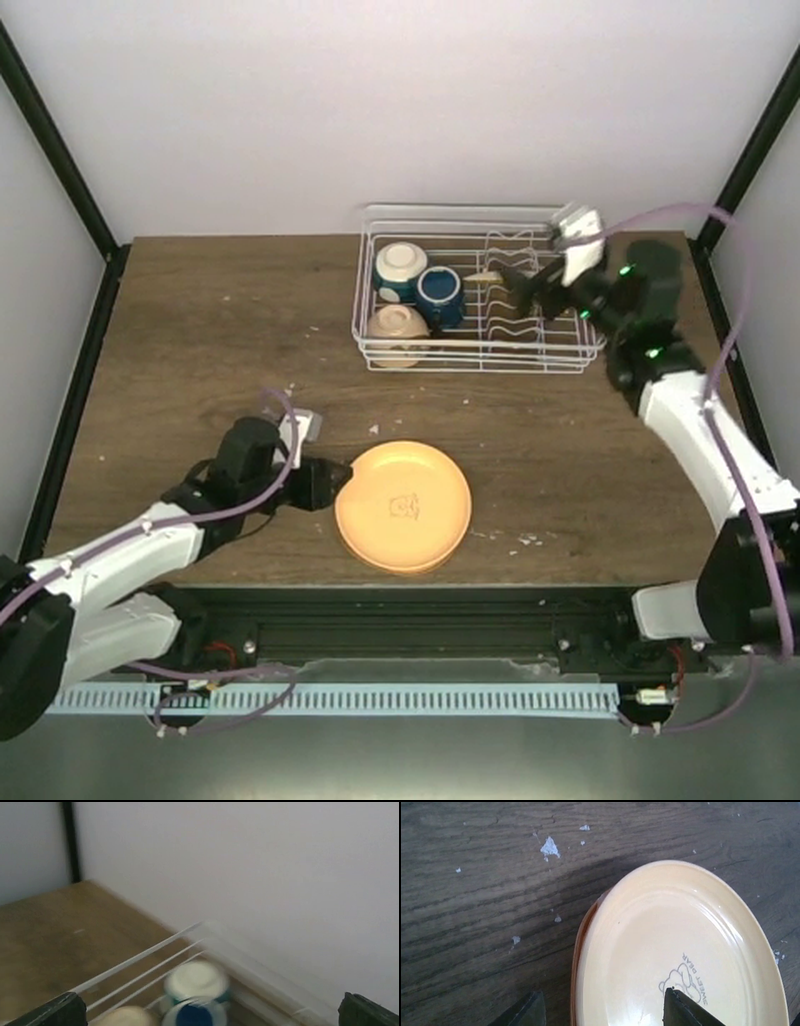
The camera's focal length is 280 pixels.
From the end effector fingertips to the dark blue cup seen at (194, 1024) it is 278 millimetres.
